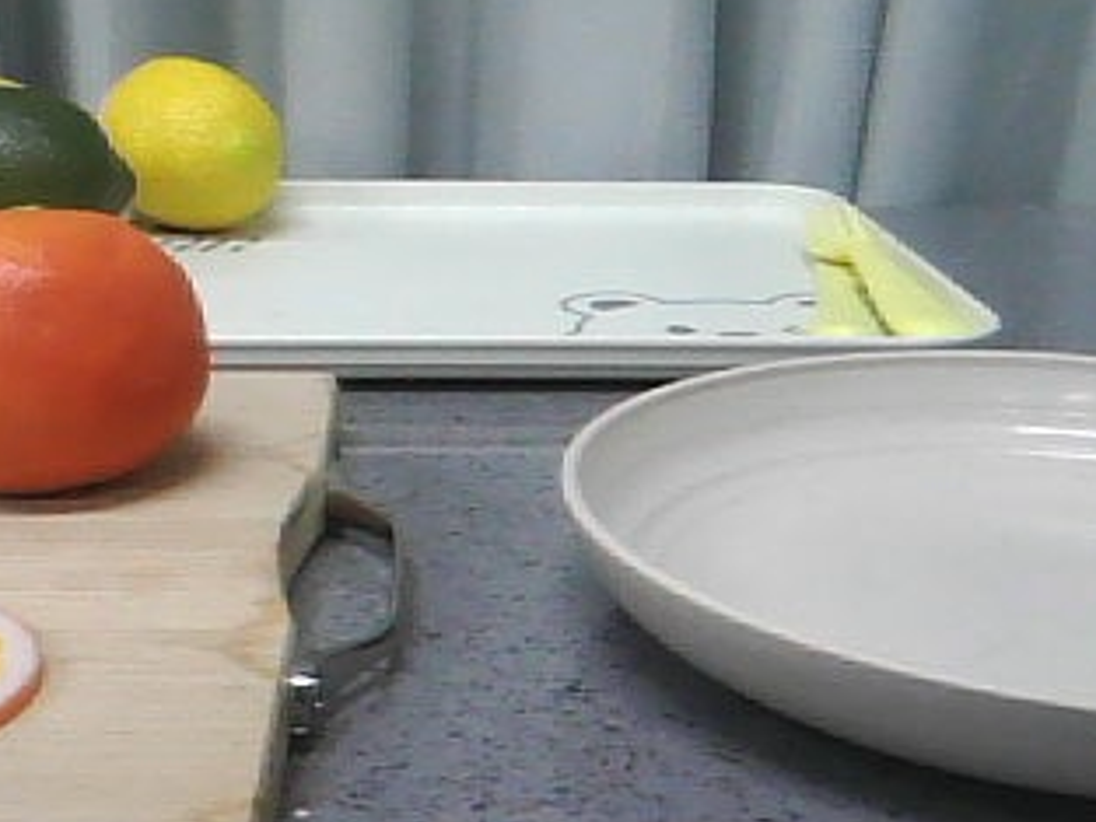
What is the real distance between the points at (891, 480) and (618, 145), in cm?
38.9
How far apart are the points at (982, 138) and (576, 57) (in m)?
0.187
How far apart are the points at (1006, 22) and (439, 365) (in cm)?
42.2
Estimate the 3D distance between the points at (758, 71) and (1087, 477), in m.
0.427
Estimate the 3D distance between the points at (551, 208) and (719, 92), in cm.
12.5
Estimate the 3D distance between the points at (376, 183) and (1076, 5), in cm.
33.8
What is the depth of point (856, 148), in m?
0.753
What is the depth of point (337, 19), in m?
0.723
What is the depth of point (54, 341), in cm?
33.1
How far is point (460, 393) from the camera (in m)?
0.490
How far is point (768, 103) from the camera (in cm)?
76.6
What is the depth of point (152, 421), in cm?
34.8
